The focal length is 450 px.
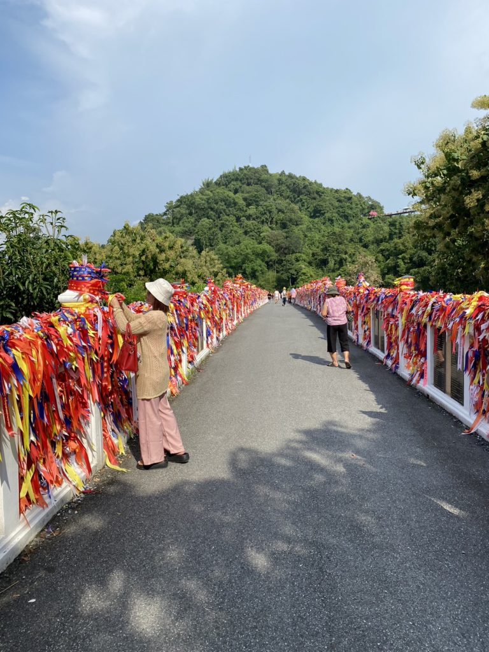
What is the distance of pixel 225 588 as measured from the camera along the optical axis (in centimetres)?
249

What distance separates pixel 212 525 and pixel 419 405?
156 inches

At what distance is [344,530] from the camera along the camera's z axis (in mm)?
3043

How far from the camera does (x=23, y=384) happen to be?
9.43 ft

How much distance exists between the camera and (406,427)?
522 centimetres

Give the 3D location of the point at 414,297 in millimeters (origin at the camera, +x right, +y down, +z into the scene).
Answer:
(2893, -483, 7719)

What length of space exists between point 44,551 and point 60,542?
12 centimetres

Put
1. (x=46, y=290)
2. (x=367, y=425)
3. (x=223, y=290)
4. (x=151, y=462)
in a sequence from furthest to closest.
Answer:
1. (x=223, y=290)
2. (x=46, y=290)
3. (x=367, y=425)
4. (x=151, y=462)

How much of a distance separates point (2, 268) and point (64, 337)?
4615 millimetres

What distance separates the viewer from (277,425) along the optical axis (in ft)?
17.6

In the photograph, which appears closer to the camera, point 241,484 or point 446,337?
point 241,484

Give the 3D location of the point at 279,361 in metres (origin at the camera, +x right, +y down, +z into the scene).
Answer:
(0.77, 0.78, 9.86)

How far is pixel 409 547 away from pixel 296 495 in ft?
3.14

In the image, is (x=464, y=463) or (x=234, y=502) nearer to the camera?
(x=234, y=502)

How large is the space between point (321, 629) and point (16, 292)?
23.0 feet

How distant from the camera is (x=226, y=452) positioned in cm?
455

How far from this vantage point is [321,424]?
212 inches

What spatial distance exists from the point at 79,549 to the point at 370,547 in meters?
1.86

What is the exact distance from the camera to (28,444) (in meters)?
2.93

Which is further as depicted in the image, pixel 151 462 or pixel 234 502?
pixel 151 462

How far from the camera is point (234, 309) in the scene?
68.3ft

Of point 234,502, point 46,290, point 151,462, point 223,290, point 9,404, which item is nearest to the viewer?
point 9,404

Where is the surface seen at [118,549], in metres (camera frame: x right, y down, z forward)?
(-0.81, 1.43, 2.89)
